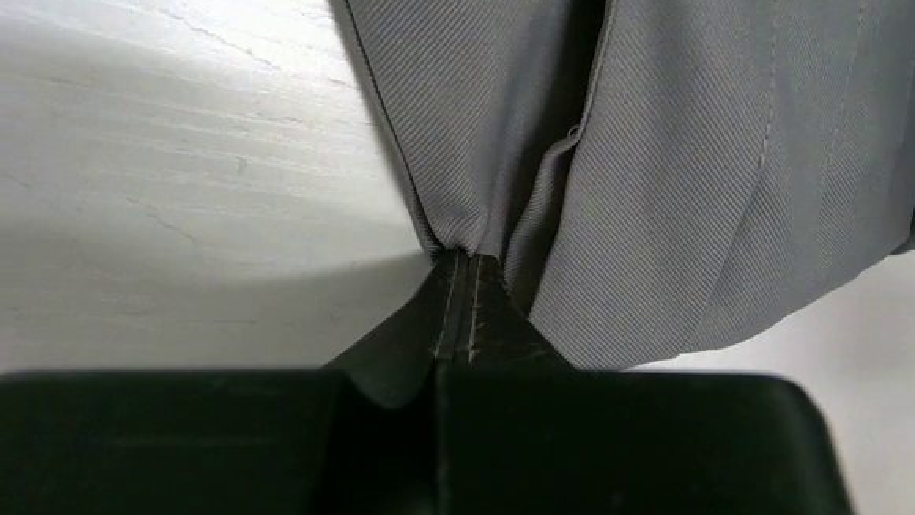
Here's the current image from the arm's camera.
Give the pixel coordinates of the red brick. No red brick in view, so I can't say.
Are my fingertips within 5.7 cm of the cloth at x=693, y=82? no
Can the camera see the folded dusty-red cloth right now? no
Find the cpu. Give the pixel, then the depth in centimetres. No cpu in view, so I can't say.
